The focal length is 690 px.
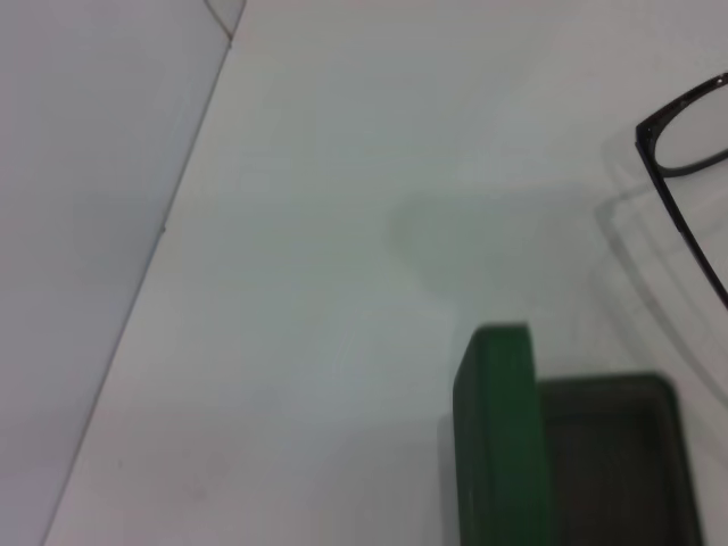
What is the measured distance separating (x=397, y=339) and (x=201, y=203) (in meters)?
0.149

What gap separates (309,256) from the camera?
353 millimetres

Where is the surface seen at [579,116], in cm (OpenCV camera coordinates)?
(10.7, -7.7, 33.5)

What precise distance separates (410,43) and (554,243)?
15.5 cm

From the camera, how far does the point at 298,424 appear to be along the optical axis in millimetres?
315

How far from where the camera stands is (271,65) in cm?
42.3

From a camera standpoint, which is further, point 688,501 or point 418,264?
point 418,264

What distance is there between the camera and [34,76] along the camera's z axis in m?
0.300

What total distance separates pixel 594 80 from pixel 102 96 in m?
0.239

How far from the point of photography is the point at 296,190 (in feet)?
1.232

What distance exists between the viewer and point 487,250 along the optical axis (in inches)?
12.63

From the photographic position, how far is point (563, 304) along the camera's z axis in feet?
0.975

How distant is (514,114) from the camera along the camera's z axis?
34.8cm

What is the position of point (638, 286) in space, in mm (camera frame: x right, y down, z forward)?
(117, 4, 290)

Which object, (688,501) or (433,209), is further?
(433,209)

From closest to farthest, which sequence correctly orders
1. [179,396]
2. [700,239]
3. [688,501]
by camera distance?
1. [688,501]
2. [700,239]
3. [179,396]

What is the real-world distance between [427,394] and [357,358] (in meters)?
0.038

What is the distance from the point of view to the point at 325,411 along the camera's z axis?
0.313 metres

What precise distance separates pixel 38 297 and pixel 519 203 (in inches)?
8.78

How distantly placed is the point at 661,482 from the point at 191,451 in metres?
0.202

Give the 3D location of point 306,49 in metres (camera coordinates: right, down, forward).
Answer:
(-0.030, -0.137, 0.420)

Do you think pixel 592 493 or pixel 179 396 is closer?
pixel 592 493

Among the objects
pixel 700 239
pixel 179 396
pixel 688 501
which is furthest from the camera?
pixel 179 396
